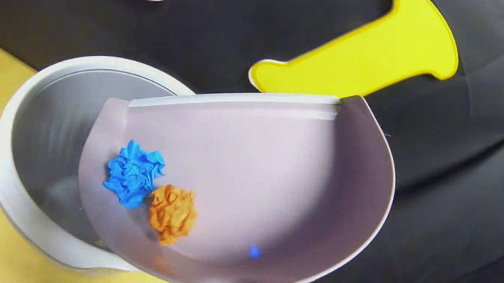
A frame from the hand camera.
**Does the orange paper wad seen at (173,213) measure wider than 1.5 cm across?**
yes

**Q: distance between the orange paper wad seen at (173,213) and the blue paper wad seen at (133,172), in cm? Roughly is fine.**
about 4 cm

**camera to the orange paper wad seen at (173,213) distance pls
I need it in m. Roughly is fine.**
about 0.15 m

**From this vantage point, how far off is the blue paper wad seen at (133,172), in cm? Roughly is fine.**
about 15 cm

